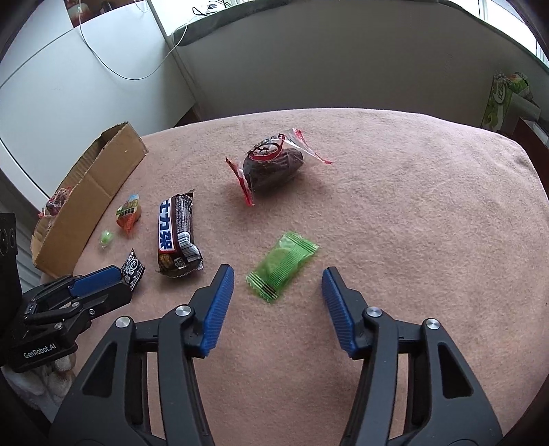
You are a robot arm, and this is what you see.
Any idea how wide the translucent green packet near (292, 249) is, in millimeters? Just about 22 millimeters.
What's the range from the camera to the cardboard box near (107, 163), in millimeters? Around 219 millimeters.
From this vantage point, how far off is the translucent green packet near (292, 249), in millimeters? It's roughly 134 millimeters from the lens.
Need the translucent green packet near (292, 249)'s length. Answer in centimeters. I'd say 4.7 centimeters.
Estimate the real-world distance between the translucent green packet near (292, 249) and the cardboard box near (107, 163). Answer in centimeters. I get 27.7 centimeters.
